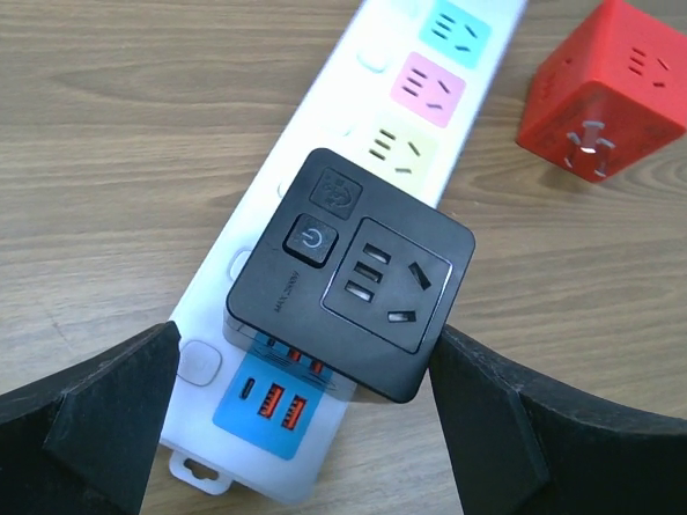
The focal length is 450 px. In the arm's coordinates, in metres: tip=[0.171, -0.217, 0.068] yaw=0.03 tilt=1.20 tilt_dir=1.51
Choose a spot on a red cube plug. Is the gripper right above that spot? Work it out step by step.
Red cube plug: at (606, 104)
Going straight down, the gripper lands at: (302, 333)
Gap right in the picture ≈ 0.153 m
Gap up in the picture ≈ 0.121 m
Picture right, in the arm's axes = (cos(yaw), sin(yaw)) = (cos(0.03), sin(0.03)) = (1.000, 0.030)
Picture up, in the arm's axes = (-sin(yaw), cos(yaw)) = (-0.030, 1.000)
Move = gap right × picture right + gap up × picture up = 0.153 × (1.000, 0.030) + 0.121 × (-0.030, 1.000) = (0.149, 0.126) m
Goal = tip + move = (0.171, -0.217) + (0.149, 0.126) = (0.320, -0.091) m
Distance to move = √(0.149² + 0.126²) = 0.195 m
Lined up (within 0.02 m)? 0.195 ≥ 0.02, so no
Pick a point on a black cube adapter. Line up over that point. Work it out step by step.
Black cube adapter: at (352, 274)
Going straight down, the gripper lands at: (302, 333)
Gap right in the picture ≈ 0.008 m
Gap up in the picture ≈ 0.012 m
Picture right, in the arm's axes = (cos(yaw), sin(yaw)) = (cos(0.03), sin(0.03)) = (1.000, 0.030)
Picture up, in the arm's axes = (-sin(yaw), cos(yaw)) = (-0.030, 1.000)
Move = gap right × picture right + gap up × picture up = 0.008 × (1.000, 0.030) + 0.012 × (-0.030, 1.000) = (0.008, 0.012) m
Goal = tip + move = (0.171, -0.217) + (0.008, 0.012) = (0.179, -0.205) m
Distance to move = √(0.008² + 0.012²) = 0.014 m
Lined up before moving (within 0.02 m)? 0.014 < 0.02, so yes
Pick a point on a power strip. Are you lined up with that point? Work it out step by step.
Power strip: at (392, 103)
Going straight down, the gripper lands at: (302, 333)
Gap right in the picture ≈ 0.045 m
Gap up in the picture ≈ 0.114 m
Picture right, in the arm's axes = (cos(yaw), sin(yaw)) = (cos(0.03), sin(0.03)) = (1.000, 0.030)
Picture up, in the arm's axes = (-sin(yaw), cos(yaw)) = (-0.030, 1.000)
Move = gap right × picture right + gap up × picture up = 0.045 × (1.000, 0.030) + 0.114 × (-0.030, 1.000) = (0.042, 0.115) m
Goal = tip + move = (0.171, -0.217) + (0.042, 0.115) = (0.213, -0.102) m
Distance to move = √(0.042² + 0.115²) = 0.122 m
Lined up (within 0.02 m)? 0.122 ≥ 0.02, so no
